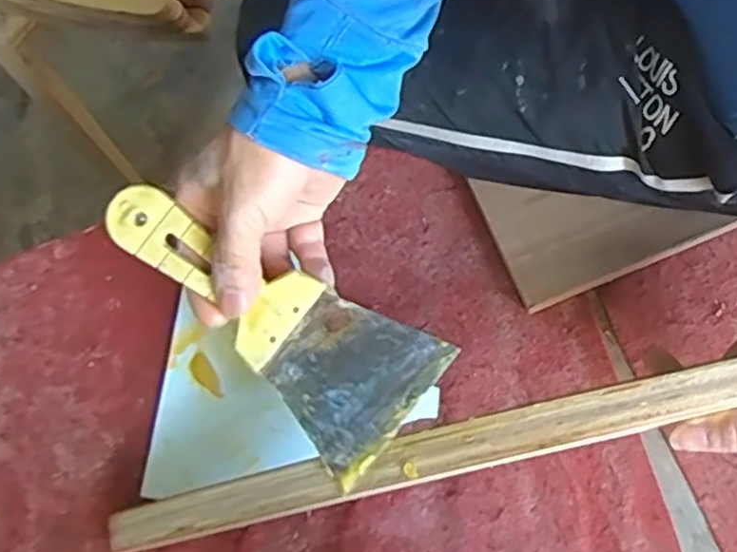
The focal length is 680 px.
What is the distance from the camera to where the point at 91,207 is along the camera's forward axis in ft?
4.69

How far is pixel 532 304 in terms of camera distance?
480 mm

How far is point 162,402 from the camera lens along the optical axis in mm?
526

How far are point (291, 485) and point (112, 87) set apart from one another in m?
1.25

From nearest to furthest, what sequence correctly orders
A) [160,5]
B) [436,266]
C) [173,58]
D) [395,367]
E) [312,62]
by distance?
[312,62], [395,367], [436,266], [160,5], [173,58]

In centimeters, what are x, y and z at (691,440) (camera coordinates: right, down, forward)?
(17.4, 8.9, 34.9)

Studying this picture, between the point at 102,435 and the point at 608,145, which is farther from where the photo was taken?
the point at 102,435

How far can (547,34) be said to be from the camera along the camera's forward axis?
39.9 cm

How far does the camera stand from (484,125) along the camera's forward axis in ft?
1.43

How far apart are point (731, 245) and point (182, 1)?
0.77m

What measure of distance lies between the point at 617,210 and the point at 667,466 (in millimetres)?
187

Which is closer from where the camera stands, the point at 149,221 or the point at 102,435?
the point at 149,221

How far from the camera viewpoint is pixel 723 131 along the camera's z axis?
344mm

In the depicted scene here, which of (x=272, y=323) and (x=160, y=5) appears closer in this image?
(x=272, y=323)

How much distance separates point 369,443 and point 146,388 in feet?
0.71

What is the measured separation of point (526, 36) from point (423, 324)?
0.22 m

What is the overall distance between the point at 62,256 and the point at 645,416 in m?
0.45

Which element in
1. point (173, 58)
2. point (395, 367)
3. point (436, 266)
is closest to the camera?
point (395, 367)

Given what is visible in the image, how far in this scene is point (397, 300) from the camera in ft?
1.71

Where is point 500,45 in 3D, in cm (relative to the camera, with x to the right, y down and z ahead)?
(8.3, -14.4, 41.3)

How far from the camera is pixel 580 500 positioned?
1.528ft

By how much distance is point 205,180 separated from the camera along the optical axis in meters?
0.38

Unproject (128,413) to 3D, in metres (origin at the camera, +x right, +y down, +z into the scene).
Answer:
(-0.171, 0.100, 0.539)
